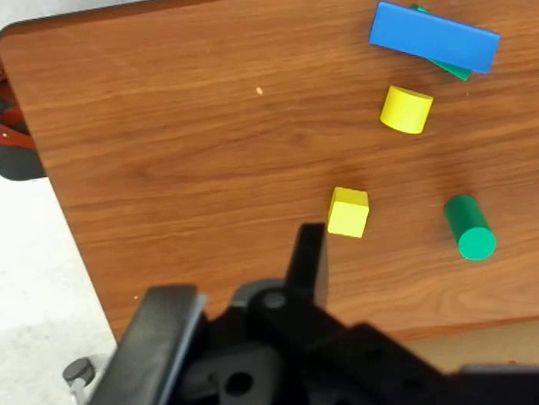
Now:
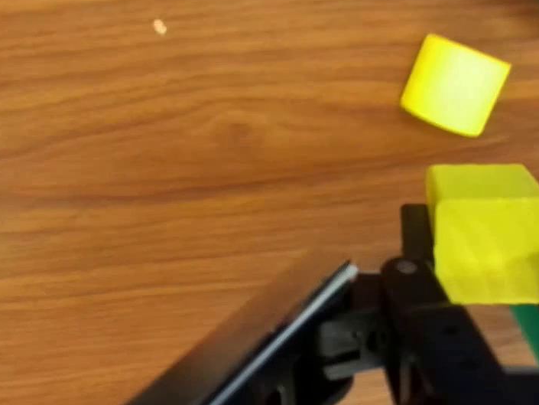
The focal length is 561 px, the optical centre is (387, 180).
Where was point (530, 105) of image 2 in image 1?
[446, 115]
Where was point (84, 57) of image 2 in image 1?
[223, 107]
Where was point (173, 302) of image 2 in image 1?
[270, 226]
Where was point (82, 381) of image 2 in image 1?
[225, 271]
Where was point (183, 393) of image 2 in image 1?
on the gripper
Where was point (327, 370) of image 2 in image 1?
on the gripper
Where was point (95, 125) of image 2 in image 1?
[229, 139]
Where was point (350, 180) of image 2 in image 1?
[357, 158]
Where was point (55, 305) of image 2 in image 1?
[210, 231]
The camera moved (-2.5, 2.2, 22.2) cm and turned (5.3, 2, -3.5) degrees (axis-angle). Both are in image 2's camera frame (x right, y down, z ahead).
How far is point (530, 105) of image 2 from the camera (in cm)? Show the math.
Match in image 1: (446, 115)
Lens distortion: small
Corrected for the turn = (446, 115) rotated by (-5.3, -2, 3.5) degrees = (428, 170)
Parallax in x = 428 − 530 = -102 px
Pixels from centre = 428 − 387 = 41 px
Depth = (focal length × move right − pixels from centre × move ahead) / parallax = (561 × (-2.5) − 41 × 22.2) / (-102) = (-1402.5 − 910.2) / (-102) = -2312.7 / (-102) = 22.7 cm
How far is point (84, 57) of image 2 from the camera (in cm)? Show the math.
Match in image 1: (223, 107)
Lens distortion: small
Corrected for the turn = (223, 107) rotated by (-5.3, -2, 3.5) degrees = (206, 148)
Parallax in x = 206 − 84 = 122 px
Pixels from centre = 206 − 387 = -181 px
Depth = (focal length × move right − pixels from centre × move ahead) / parallax = (561 × (-2.5) − (-181) × 22.2) / 122 = (-1402.5 − (-4018.2)) / 122 = 2615.7 / 122 = 21.4 cm
